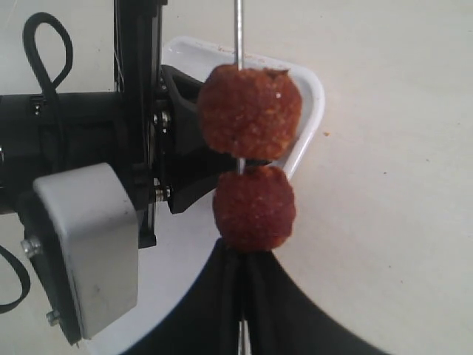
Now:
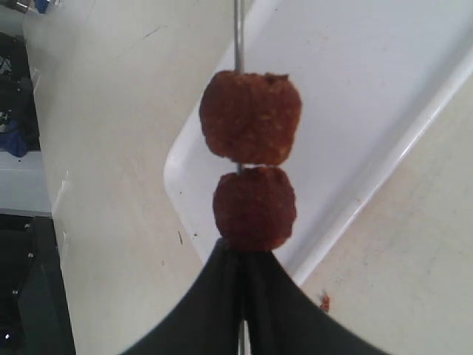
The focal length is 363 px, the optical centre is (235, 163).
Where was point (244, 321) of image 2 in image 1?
on the gripper
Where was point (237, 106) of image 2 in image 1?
moved
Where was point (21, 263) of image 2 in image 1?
out of view
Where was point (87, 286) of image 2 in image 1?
out of view
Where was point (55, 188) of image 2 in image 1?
out of view
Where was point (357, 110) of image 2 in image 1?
hidden
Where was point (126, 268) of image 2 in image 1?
out of view
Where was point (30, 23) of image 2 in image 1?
out of view
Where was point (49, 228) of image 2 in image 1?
out of view
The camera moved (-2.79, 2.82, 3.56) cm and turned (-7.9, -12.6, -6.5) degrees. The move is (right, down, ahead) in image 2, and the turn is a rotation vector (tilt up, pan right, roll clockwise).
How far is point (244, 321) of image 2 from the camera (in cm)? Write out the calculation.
In image 1: it moves with the camera, so can't triangulate
Depth by eye ≈ 11.3 cm
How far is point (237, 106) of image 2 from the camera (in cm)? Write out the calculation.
In image 1: it moved, so can't triangulate
Depth by eye ≈ 9.3 cm
